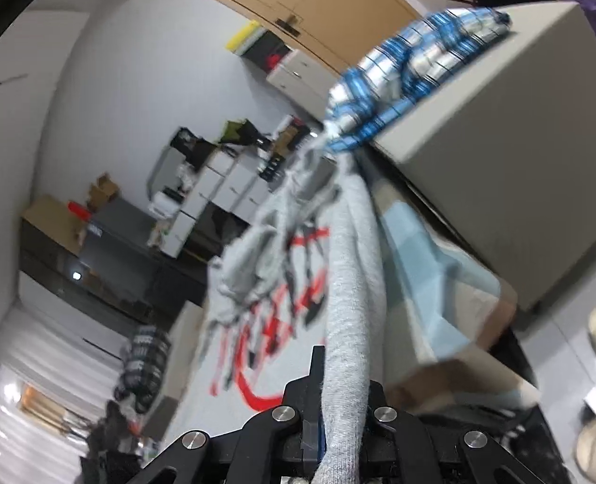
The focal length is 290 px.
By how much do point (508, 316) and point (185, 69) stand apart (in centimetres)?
226.5

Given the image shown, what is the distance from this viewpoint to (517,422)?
12.65 inches

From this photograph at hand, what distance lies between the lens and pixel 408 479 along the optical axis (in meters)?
0.05

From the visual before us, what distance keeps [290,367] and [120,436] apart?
1918 mm

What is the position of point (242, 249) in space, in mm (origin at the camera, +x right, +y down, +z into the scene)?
(-91, 12, 476)

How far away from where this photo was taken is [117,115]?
72.14 inches

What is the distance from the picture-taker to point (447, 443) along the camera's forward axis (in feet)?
0.19

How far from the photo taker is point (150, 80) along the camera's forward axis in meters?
1.74

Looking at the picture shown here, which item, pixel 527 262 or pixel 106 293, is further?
pixel 106 293

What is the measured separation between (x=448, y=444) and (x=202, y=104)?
7.369 feet

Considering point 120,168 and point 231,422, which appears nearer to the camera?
point 231,422

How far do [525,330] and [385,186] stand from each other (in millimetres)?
423

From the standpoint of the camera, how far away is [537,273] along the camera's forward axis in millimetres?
323

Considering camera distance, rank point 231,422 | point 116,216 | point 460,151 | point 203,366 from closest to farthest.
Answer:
point 460,151 < point 231,422 < point 203,366 < point 116,216

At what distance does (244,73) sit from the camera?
1.79 meters

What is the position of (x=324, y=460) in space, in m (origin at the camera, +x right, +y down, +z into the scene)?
(0.005, 0.057, 0.060)

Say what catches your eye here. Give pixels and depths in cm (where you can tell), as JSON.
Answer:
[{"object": "sweatshirt", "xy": [354, 282]}, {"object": "blue plaid garment", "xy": [410, 69], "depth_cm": 28.1}, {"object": "grey headboard block", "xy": [529, 150], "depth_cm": 22.7}]

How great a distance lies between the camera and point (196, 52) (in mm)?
1676
